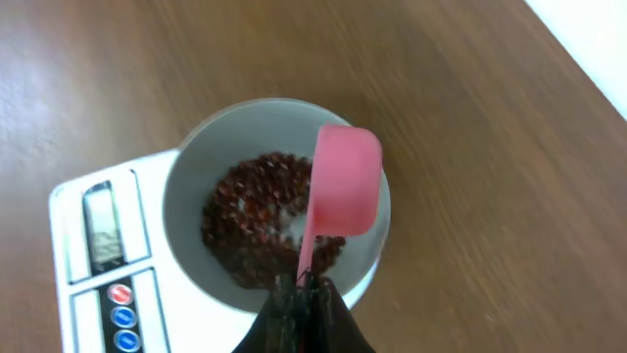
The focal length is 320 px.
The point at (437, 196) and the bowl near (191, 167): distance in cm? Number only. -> 20.1
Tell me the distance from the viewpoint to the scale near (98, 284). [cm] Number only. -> 20.5
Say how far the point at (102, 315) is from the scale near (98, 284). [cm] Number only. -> 1.9
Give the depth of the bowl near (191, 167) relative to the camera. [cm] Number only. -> 18.1
